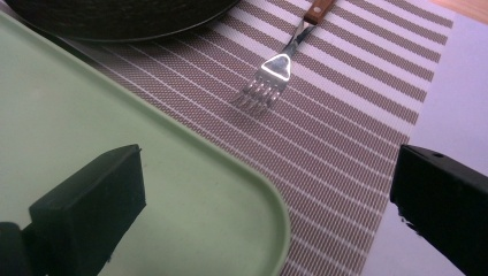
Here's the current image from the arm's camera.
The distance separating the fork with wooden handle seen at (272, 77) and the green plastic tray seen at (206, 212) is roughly 0.10 meters.
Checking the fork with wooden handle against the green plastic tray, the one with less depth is the green plastic tray.
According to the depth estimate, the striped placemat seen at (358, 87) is 0.19 meters from the camera.
